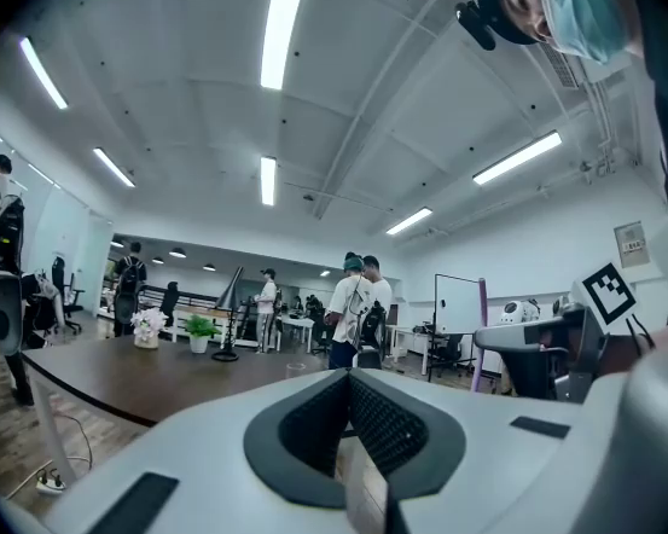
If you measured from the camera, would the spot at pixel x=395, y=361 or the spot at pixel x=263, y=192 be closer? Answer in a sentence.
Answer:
The spot at pixel x=263, y=192 is in front.
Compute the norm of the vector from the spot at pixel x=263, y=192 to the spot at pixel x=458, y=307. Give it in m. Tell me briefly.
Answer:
Estimated: 3.52 meters.
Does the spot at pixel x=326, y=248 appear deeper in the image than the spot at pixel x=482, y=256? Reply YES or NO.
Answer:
YES
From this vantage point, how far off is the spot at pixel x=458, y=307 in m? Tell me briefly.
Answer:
Maybe 2.35 meters.
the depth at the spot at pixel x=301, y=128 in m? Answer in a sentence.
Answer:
That's 2.42 meters.
